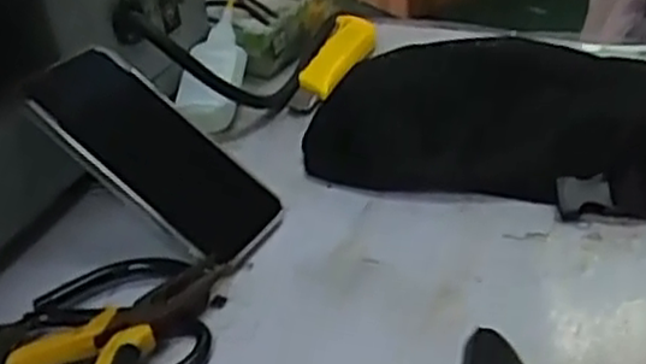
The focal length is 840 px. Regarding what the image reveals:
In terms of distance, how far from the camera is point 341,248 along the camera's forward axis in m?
0.530

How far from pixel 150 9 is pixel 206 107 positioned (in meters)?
0.083

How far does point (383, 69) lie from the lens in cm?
61.7

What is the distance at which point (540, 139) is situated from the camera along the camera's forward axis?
55.0 centimetres

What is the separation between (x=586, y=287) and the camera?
46.7 cm

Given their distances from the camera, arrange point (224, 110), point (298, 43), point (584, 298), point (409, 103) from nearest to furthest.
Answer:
point (584, 298) → point (409, 103) → point (224, 110) → point (298, 43)

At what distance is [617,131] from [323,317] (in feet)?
0.717

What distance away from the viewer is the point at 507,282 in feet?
1.556

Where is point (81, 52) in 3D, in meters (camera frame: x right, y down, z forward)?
(-0.158, -0.084, 0.560)

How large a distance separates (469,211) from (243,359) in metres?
0.180

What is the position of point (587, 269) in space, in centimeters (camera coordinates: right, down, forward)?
(15.2, 5.0, 47.9)

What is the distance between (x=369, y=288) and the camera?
492mm

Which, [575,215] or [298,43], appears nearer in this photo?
[575,215]

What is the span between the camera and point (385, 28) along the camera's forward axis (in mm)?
804

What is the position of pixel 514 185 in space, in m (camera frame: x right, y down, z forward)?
(0.126, 0.002, 0.551)

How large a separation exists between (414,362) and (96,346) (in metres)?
0.164

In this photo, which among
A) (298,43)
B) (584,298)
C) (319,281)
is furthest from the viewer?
(298,43)

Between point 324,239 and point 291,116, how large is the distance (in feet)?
0.538

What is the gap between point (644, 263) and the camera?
48.0 cm

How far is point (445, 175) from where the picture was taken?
0.567 m

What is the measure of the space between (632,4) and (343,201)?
0.412m

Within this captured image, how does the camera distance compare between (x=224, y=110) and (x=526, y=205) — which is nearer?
(x=526, y=205)

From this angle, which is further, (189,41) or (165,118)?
(189,41)
